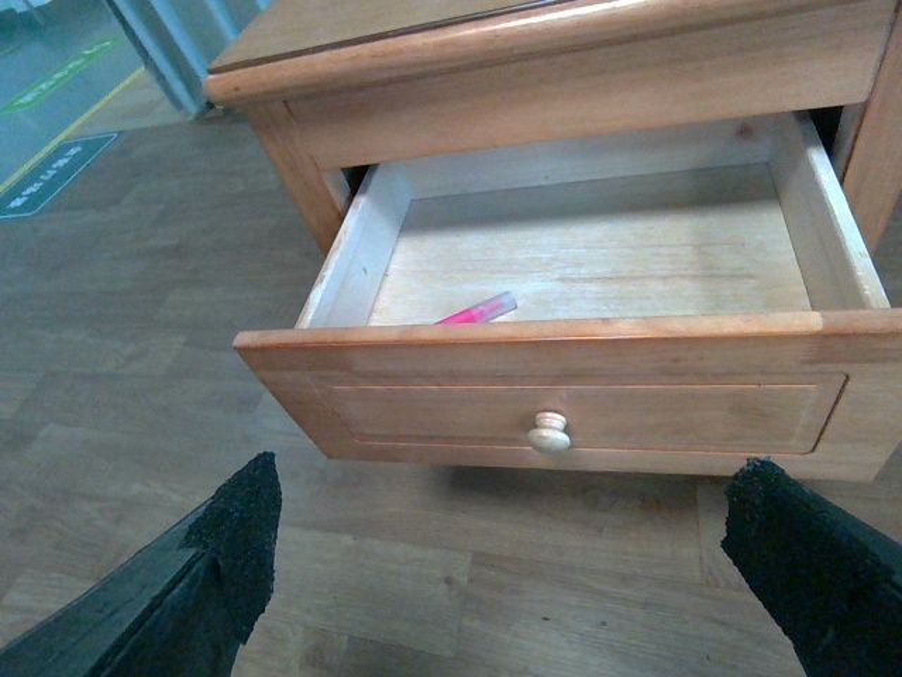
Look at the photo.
The drawer seen at [564, 333] is, relative to the gripper in this image, on the right.
Direction to move the gripper sideways, toward the round knob seen at [550, 432]: right.
